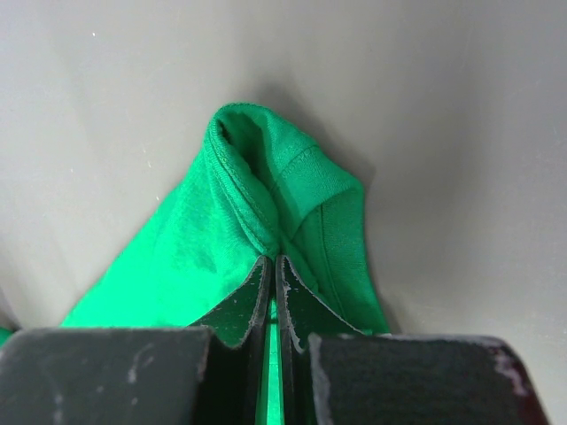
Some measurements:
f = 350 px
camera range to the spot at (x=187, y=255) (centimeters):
17
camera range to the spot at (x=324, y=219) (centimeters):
13
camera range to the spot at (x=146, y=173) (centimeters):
19
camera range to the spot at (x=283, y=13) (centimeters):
12
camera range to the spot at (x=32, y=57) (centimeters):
20
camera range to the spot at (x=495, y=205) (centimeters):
11
